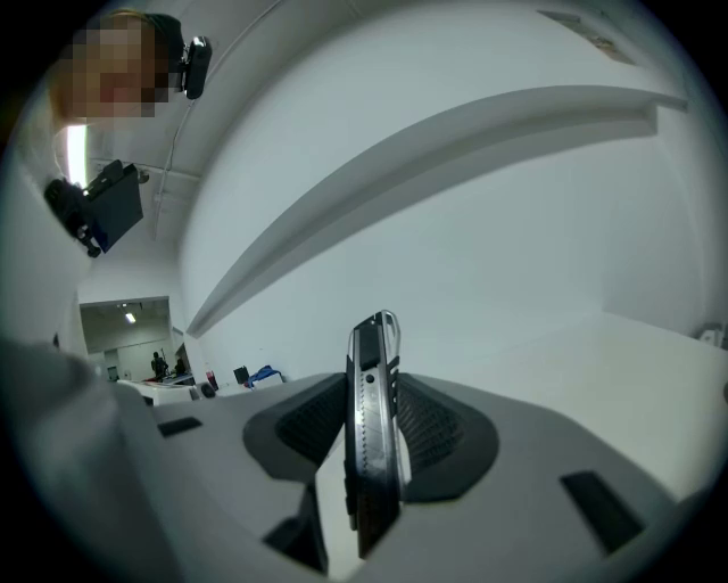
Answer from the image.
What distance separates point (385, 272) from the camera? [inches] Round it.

24 inches

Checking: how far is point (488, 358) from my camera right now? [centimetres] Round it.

46 centimetres

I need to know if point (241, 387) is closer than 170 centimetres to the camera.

yep

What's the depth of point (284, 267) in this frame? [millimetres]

865 millimetres

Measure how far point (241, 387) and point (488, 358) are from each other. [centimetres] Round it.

155 centimetres

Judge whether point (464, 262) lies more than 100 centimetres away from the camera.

nope

